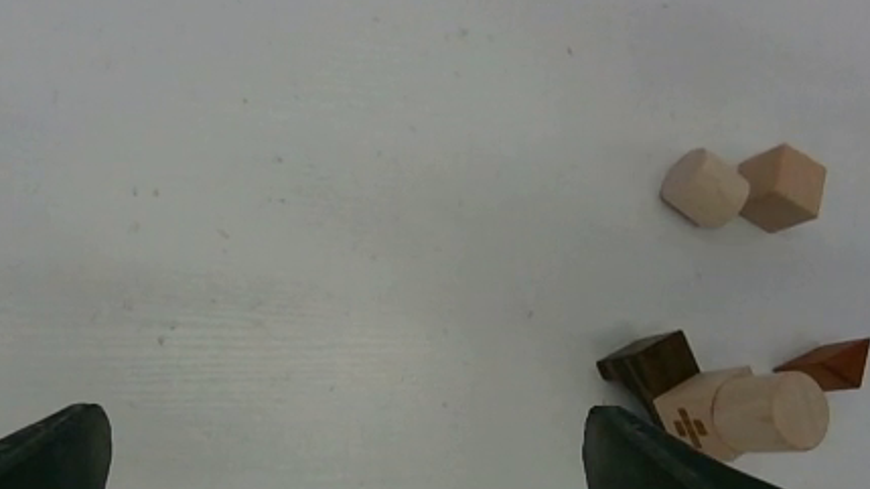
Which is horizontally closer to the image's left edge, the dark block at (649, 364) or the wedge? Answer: The dark block.
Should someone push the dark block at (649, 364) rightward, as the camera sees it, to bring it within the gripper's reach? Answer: No.
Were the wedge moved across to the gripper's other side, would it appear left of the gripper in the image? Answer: Yes.
